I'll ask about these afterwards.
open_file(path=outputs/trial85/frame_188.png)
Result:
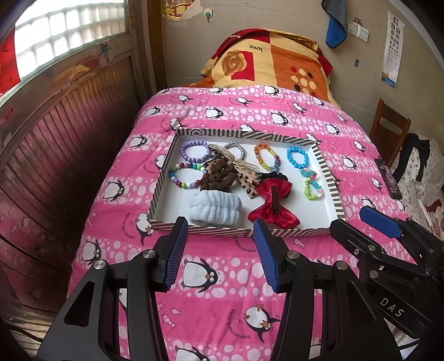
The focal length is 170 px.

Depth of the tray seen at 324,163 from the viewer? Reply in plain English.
That's 12.7 inches.
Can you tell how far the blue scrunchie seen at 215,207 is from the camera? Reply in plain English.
I'd say 9.3 inches.
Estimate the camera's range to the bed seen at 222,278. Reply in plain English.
About 8.6 inches from the camera.
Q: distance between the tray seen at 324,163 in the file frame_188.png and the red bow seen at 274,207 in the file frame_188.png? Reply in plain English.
~7.0 inches
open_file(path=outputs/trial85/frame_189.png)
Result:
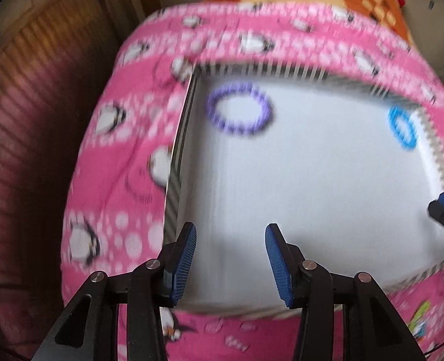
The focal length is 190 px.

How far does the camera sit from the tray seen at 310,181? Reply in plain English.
Depth: 6.3 inches.
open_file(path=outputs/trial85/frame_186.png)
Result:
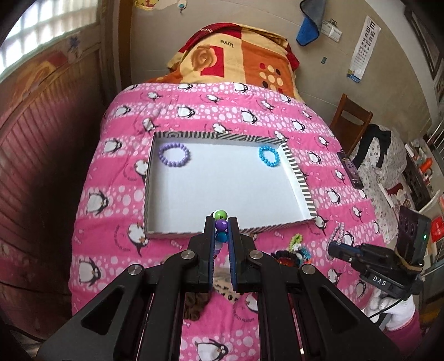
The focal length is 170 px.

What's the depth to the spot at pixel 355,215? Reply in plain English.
I'd estimate 15.2 inches.
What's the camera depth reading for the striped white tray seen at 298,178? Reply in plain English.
It's roughly 14.7 inches from the lens.
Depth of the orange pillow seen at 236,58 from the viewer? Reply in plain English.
About 21.5 inches.
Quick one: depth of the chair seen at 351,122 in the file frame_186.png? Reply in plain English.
Depth: 35.8 inches.
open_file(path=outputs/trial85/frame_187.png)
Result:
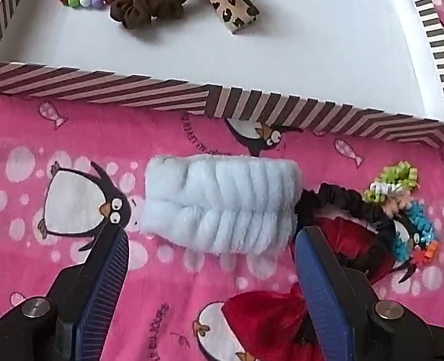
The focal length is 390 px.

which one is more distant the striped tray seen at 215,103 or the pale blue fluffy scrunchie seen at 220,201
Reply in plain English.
The striped tray is further.
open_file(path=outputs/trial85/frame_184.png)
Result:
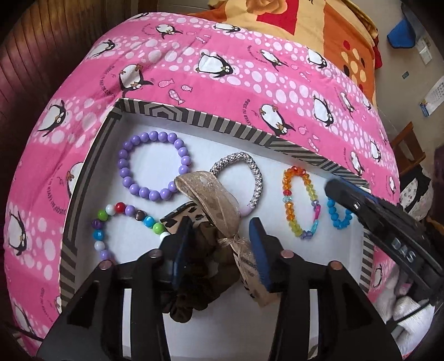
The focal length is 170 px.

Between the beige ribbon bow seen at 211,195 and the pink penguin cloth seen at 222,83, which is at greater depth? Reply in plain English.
The pink penguin cloth lies farther out.
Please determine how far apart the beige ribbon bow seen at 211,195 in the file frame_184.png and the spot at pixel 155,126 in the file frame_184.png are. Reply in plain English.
Close to 3.5 inches.
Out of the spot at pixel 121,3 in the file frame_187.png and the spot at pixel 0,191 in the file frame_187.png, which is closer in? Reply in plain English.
The spot at pixel 0,191 in the file frame_187.png is nearer the lens.
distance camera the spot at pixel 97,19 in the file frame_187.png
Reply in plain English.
I'd say 10.0 inches.
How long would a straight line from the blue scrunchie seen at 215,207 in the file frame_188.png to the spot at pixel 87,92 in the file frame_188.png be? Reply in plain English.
Just about 18.2 inches.
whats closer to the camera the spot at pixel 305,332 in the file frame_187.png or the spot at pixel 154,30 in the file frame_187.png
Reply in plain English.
That would be the spot at pixel 305,332 in the file frame_187.png.
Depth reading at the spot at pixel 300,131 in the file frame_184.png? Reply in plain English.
8.4 inches from the camera.
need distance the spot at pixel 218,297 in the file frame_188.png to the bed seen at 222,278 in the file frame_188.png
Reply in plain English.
Straight line: 1.2 inches.
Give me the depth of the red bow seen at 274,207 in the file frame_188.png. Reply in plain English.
Close to 10.0 inches.
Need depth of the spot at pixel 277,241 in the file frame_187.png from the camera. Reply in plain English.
The spot at pixel 277,241 in the file frame_187.png sits about 7.6 inches away.
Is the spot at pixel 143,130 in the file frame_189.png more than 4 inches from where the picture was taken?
yes
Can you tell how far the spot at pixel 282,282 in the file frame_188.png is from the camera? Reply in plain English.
Roughly 2.5 inches from the viewpoint.
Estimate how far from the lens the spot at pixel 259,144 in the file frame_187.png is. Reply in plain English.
Looks like 9.5 inches.
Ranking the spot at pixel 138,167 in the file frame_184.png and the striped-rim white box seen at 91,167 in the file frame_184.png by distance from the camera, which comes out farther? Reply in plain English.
I'd go with the spot at pixel 138,167 in the file frame_184.png.
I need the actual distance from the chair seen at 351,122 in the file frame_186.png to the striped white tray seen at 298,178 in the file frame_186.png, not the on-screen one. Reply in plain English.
About 40.2 inches apart.
